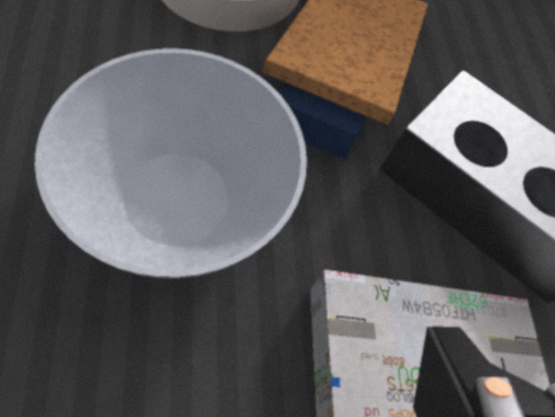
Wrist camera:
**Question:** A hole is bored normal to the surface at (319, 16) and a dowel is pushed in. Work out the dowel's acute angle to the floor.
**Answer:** 76 deg

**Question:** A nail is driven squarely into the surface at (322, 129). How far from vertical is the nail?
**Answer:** 90 deg

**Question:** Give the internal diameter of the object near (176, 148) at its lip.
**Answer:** 102 mm

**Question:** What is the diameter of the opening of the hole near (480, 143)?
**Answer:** 26 mm

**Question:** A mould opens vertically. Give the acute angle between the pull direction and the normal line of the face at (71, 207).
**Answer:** 61 deg

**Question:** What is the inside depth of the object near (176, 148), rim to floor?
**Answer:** 43 mm

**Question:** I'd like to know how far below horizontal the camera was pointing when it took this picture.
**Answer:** 62 deg

